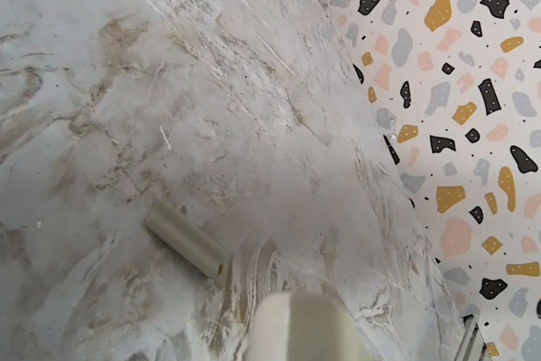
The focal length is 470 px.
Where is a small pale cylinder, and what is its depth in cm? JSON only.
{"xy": [183, 251], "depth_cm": 29.0}
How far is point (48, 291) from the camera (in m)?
0.217
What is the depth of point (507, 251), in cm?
75.7
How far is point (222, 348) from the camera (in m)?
0.291
